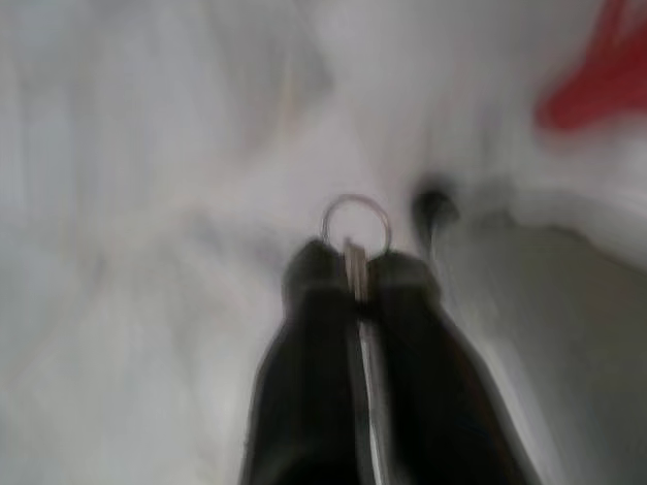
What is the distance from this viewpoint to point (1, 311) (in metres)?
0.831

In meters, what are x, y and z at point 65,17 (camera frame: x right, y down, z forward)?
(-0.501, -0.438, 0.807)

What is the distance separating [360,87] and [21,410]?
0.898 m

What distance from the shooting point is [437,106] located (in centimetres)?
60.0

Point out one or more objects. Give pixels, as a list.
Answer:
- keys (355, 255)

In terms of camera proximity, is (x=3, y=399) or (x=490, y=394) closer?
(x=490, y=394)

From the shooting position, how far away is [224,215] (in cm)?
66.8

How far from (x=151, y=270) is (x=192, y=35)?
1.297 feet

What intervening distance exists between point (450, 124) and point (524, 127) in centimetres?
10.2

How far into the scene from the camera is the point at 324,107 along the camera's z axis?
62.7 centimetres

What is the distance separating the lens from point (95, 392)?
79.3 cm

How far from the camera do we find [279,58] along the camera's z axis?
63.4cm

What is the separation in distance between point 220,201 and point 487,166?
40.9cm

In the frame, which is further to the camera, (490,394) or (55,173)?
(55,173)

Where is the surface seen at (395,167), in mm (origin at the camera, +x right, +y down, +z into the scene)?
(106, -110, 614)

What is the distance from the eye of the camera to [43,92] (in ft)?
2.676

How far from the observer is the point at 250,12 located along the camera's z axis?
639 millimetres

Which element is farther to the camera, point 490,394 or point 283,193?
point 283,193
